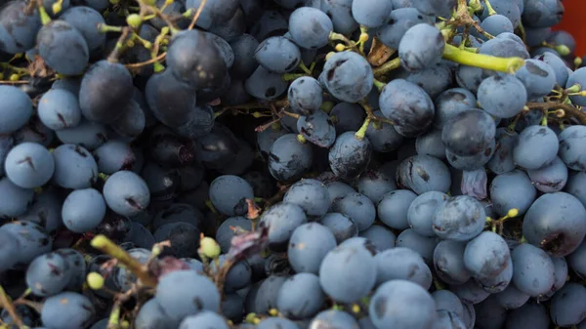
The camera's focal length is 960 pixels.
(1) distance from camera to the grape stem at <481, 60>?
Solution: 0.263 metres
(2) Is point <484, 79> at a shallower depth than the grape at <187, 294>?
Solution: no
(3) Is point <313, 243> nearer than 0.1 metres to the camera or not?
Solution: no
(4) What's the camera depth reading for point <3, 140>?
Solution: 0.255 metres
(5) Please report the distance between the lens and point <25, 166>.
Solution: 0.247 metres
(6) Length of the straight line joining the grape at <187, 294> and the grape stem at <481, 60>?
Solution: 0.104 metres
